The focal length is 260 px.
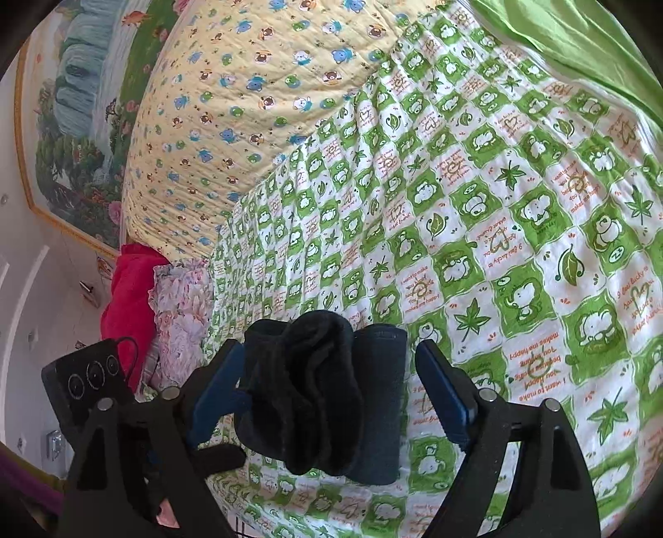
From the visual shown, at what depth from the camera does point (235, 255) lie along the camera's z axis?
0.622m

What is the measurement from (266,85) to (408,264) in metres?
0.406

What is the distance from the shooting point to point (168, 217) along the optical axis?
0.628 m

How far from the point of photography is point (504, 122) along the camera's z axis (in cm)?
17.2

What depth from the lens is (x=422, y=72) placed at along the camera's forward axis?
25.7 centimetres

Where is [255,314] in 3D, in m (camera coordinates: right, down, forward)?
(-0.141, 0.079, 0.470)

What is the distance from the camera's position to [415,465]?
13.6 centimetres

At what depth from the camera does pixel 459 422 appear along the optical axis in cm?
6.6

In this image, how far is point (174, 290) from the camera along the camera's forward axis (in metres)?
0.705

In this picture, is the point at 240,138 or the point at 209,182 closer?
the point at 240,138

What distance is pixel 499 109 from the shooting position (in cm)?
17.8

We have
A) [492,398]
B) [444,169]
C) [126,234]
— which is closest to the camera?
[492,398]

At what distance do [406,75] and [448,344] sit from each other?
35.4 cm

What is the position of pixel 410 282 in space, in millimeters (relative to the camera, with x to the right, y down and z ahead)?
(73, 9, 222)

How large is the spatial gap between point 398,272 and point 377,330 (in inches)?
2.98

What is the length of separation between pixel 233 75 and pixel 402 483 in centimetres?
60.5

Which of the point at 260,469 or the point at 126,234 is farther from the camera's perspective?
the point at 126,234
